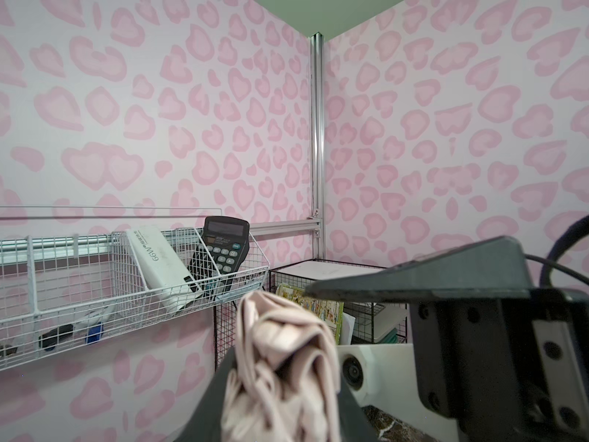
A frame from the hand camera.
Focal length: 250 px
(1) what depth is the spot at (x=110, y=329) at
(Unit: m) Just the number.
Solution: 0.301
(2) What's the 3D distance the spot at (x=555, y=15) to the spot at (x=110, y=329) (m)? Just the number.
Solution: 0.943
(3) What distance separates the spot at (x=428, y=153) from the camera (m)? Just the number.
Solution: 0.678
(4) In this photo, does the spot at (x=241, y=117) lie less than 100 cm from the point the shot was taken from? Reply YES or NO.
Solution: YES
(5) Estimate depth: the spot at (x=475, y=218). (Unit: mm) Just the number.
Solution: 622
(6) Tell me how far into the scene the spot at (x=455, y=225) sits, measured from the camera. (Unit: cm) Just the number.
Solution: 64.7
